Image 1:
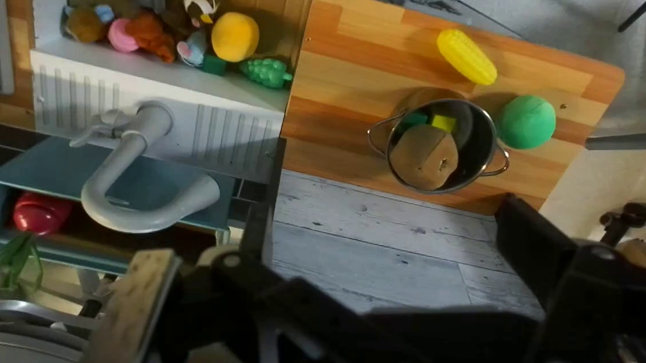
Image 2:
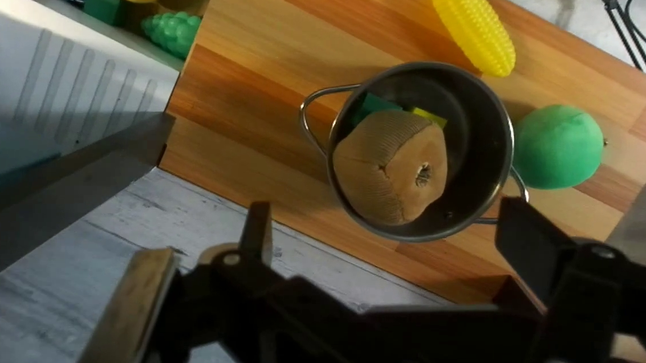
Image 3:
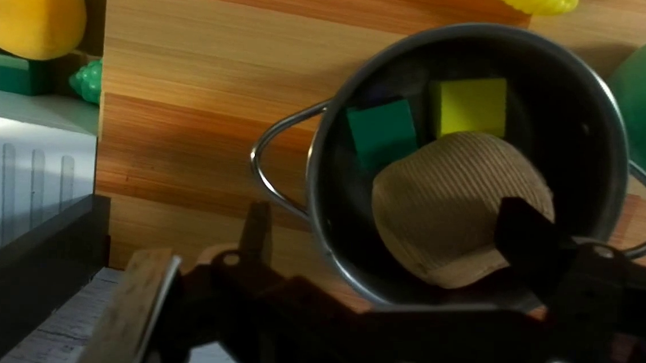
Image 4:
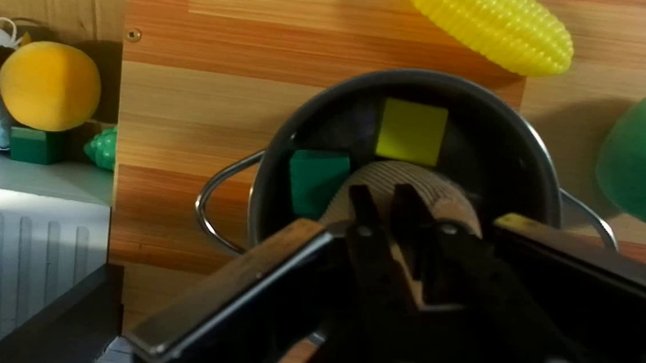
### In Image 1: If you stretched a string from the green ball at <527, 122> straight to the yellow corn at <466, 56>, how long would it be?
4.3 inches.

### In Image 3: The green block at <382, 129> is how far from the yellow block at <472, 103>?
1.7 inches.

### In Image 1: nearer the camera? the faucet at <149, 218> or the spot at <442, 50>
The faucet at <149, 218>.

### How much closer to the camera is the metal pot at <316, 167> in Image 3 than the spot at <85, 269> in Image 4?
3.7 inches.

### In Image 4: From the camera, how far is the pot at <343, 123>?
7.8 inches.

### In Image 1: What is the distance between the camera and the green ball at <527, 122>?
19.7 inches.

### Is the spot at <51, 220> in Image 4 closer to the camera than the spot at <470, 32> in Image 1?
Yes.

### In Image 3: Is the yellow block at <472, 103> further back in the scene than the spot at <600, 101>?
Yes.

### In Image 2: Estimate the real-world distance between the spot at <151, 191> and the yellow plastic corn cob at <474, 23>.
10.8 inches.

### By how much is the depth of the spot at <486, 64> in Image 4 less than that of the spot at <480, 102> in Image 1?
12.4 inches.

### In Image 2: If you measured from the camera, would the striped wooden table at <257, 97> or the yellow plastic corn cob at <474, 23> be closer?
The yellow plastic corn cob.

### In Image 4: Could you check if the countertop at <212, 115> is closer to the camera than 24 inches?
Yes.

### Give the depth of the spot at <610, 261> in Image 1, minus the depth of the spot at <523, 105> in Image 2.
-9.6 inches.

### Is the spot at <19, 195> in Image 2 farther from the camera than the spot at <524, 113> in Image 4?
No.

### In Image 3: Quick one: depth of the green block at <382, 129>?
7.8 inches.

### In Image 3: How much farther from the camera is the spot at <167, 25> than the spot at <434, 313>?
5.6 inches.

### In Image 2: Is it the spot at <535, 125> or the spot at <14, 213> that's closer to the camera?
The spot at <14, 213>.

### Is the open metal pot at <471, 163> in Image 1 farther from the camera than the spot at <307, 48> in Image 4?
Yes.

